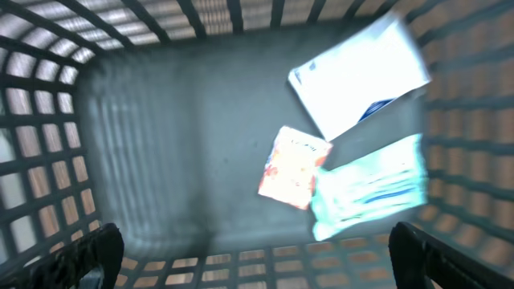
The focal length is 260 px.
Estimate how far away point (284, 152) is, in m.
0.26
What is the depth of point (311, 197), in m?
0.26
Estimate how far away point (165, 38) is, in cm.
24.9
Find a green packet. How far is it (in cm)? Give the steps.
Position in the image: (373, 188)
Endpoints: (311, 207), (424, 167)
Span in pixels = sqrt((424 - 311)^2 + (207 - 167)^2) = 120 px
Physical span ≈ 11.8 cm
Depth = focal length * physical span / span in pixels = 260 * 11.8 / 120 = 25.6 cm
